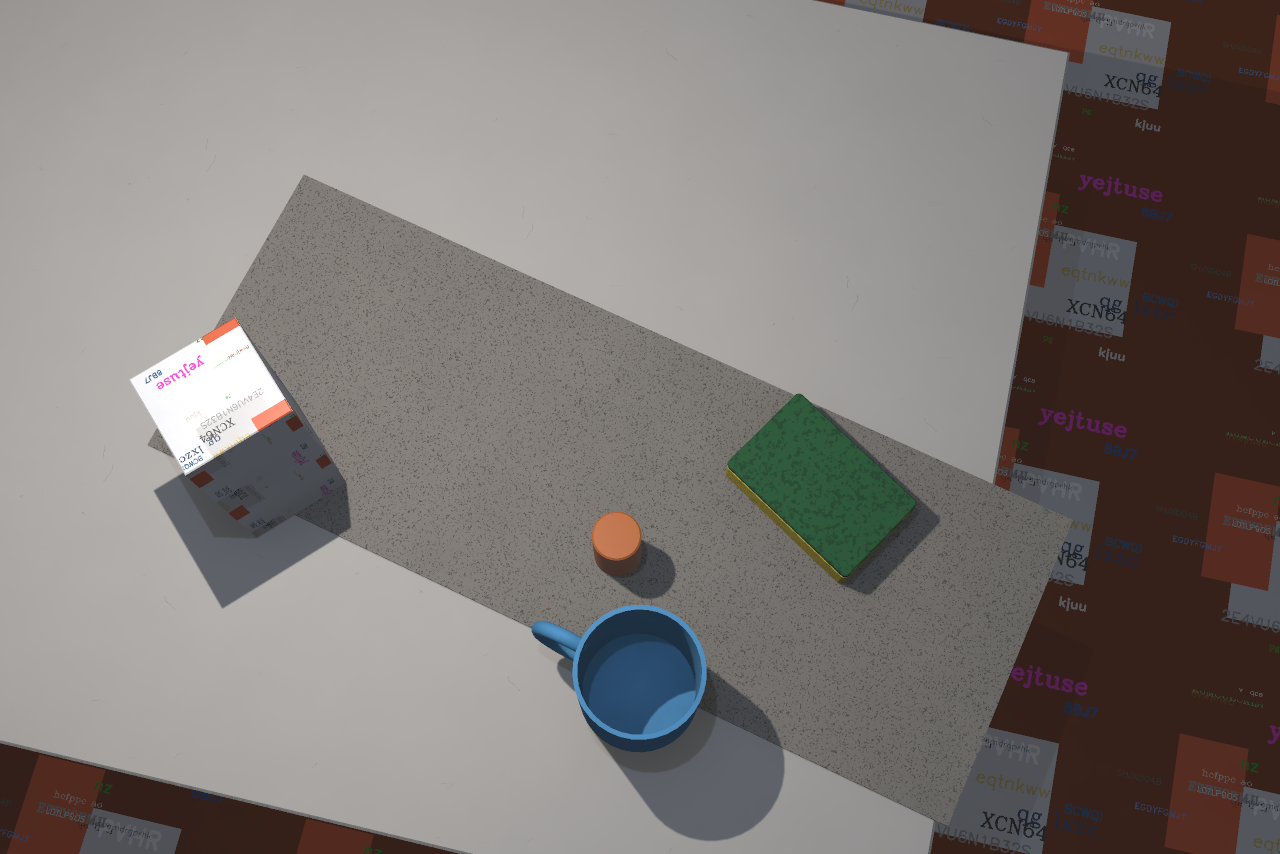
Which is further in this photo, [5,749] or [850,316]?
[5,749]

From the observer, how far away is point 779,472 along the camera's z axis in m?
1.083

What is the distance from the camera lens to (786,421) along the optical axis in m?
1.093

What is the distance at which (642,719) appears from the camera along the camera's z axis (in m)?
1.065

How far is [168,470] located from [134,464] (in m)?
0.025

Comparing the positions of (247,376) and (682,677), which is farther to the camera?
(682,677)

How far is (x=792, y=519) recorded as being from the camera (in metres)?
1.074

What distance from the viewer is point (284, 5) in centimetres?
121.8

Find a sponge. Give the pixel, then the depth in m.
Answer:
(819, 488), 1.080 m

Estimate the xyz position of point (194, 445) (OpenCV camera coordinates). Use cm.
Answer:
(-26.4, 1.1, 93.1)

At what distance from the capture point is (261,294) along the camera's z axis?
115.1 centimetres

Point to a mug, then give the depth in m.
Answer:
(633, 674), 1.073 m

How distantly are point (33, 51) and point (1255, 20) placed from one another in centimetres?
156.7

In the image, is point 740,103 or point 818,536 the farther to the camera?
point 740,103

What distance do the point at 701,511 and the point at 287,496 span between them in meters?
0.286

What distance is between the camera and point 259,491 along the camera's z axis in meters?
1.024

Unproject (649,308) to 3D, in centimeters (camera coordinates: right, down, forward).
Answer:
(0.7, -8.7, 115.1)

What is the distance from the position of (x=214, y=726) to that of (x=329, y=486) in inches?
7.09

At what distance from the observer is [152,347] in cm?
114.2
